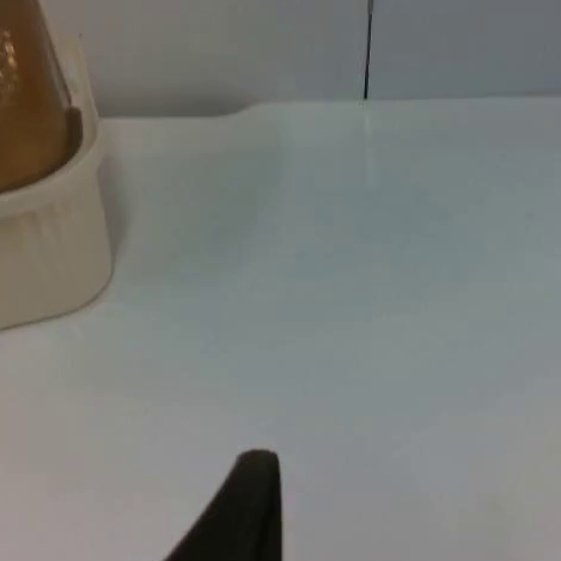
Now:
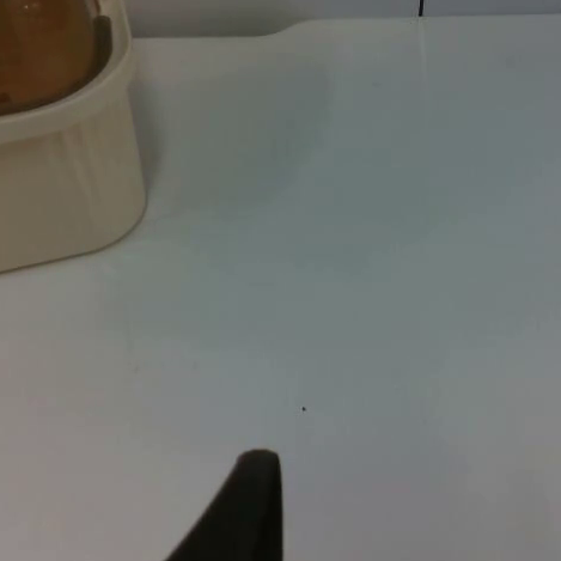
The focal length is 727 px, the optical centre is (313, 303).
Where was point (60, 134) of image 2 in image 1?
[34, 212]
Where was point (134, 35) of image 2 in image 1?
[103, 113]
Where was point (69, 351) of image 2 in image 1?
[39, 409]
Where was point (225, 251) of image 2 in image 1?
[185, 314]
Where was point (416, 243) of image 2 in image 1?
[360, 305]
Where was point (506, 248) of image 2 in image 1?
[440, 309]
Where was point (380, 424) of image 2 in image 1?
[325, 471]
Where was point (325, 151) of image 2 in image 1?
[279, 221]
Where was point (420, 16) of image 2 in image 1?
[365, 99]
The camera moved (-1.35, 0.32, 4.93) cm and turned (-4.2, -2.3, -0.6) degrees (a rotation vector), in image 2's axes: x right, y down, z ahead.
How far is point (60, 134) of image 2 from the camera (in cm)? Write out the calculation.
Match in image 1: (34, 212)
Lens distortion: small
Without the rotation = (34, 212) rotated by (4.2, 2.3, 0.6) degrees = (65, 156)
Parallax in y = 156 − 134 = 22 px
Pixels from centre = 156 − 303 = -147 px
Depth = (focal length × move down − pixels from centre × move ahead) ÷ parallax = (727 × 0.32 − (-147) × 4.93) ÷ 22 = (232.64 − (-724.71)) ÷ 22 = 957.35 ÷ 22 = 43.5 cm
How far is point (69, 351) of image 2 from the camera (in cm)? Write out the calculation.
Match in image 1: (39, 409)
Lens distortion: small
Without the rotation = (39, 409) rotated by (4.2, 2.3, 0.6) degrees = (73, 351)
Parallax in x = 73 − 69 = 4 px, too small to triangulate
Depth by eye ≈ 45.7 cm
